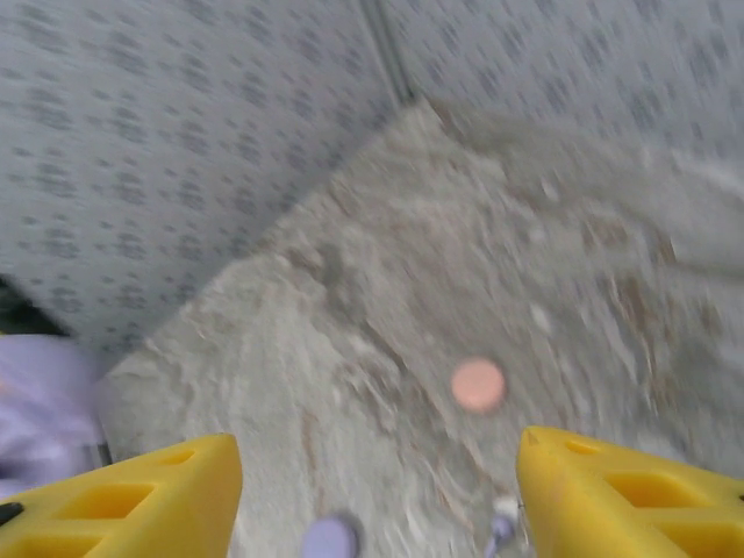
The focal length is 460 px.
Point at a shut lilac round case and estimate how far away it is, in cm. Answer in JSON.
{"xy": [329, 538], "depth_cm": 38.1}
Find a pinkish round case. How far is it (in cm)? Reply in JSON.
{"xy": [478, 383], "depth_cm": 41.2}
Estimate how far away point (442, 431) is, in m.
0.417
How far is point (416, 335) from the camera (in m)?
0.494
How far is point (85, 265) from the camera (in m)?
0.645
